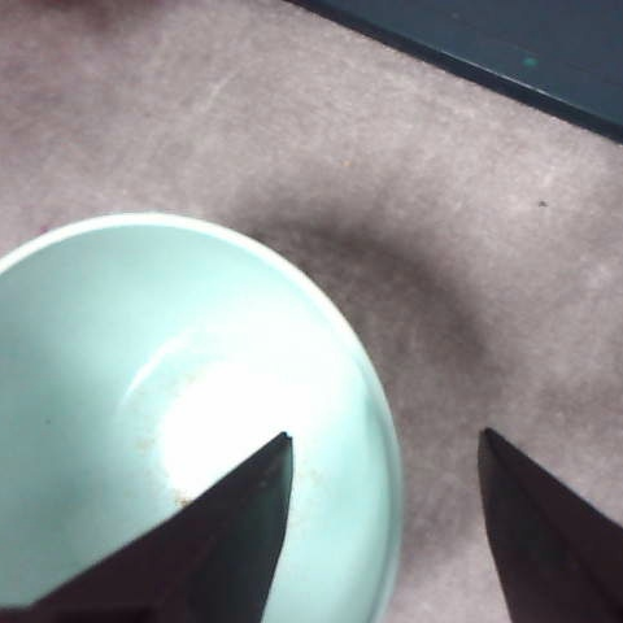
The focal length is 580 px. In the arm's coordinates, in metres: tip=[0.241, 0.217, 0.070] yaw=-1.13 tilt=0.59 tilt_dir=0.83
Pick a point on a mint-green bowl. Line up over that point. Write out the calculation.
Mint-green bowl: pixel (140, 349)
Where the gripper would land: (387, 450)
Offset right in the image ≈ -0.079 m
Offset up in the image ≈ 0.024 m
Image right, in the arm's axes = (cos(yaw), sin(yaw)) = (cos(-1.13), sin(-1.13)) = (0.427, -0.904)
Image up, in the arm's axes = (-sin(yaw), cos(yaw)) = (0.904, 0.427)
Move = offset right × image right + offset up × image up = -0.079 × (0.427, -0.904) + 0.024 × (0.904, 0.427) = (-0.012, 0.082) m
New position = tip + move = (0.241, 0.217) + (-0.012, 0.082) = (0.229, 0.299) m
Length of the move = √((-0.012)² + 0.082²) = 0.083 m
Already lined up (within 0.02 m)? 0.083 ≥ 0.02, so no
